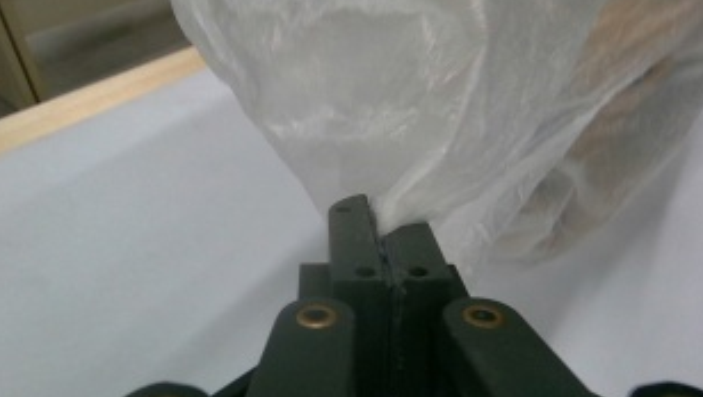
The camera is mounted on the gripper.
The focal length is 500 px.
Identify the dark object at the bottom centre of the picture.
It is a two-fingered gripper with its jaws close together.
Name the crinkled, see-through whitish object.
It is a thin plastic bag.
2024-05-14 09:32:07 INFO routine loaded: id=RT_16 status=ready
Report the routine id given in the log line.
The routine id is RT_16.
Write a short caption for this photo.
A dark gripper closes on a translucent plastic bag above a white surface.
I'd like the distance from the camera to the bag at <480, 78>. (in centimetres) Round it.
In this image, the depth of the bag at <480, 78> is roughly 12 cm.
Which of the spot at pixel <265, 247> and the spot at pixel <405, 201> is at the greater distance from the camera?
Looking at the spot at pixel <265, 247> and the spot at pixel <405, 201>, the one further back is the spot at pixel <265, 247>.
